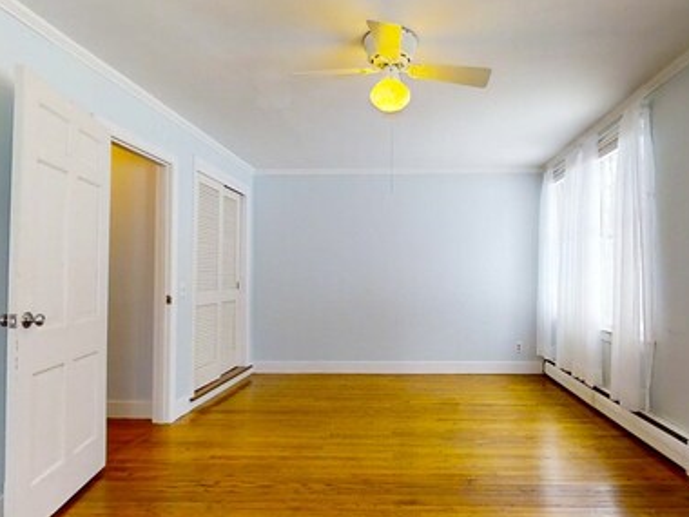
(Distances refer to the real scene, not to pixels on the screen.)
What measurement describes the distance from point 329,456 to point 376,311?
8.42ft

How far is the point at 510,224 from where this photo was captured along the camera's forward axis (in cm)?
518

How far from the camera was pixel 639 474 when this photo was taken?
2442mm

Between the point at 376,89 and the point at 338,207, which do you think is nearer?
the point at 376,89

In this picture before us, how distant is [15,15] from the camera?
2305mm

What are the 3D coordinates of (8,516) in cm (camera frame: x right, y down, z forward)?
(-130, 101, 200)

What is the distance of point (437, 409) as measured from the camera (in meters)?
3.84

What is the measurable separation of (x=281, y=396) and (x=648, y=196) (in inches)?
133

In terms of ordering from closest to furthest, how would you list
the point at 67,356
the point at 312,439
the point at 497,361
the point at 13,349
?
the point at 13,349, the point at 67,356, the point at 312,439, the point at 497,361

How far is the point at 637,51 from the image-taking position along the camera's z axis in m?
2.41

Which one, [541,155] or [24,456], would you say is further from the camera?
[541,155]

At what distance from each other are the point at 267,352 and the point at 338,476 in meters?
2.99

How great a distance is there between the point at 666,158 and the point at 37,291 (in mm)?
3371

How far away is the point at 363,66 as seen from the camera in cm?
272

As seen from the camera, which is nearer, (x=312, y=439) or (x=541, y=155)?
(x=312, y=439)

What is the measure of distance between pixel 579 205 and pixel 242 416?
3.31m

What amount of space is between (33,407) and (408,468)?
184 cm

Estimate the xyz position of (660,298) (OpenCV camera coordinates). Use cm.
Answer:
(194, 24, 269)

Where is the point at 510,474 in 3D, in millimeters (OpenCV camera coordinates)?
(930, 1199, 2524)

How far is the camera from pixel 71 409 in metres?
2.48

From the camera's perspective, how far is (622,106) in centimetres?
316

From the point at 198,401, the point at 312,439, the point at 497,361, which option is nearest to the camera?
the point at 312,439

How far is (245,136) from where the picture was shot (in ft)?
13.8
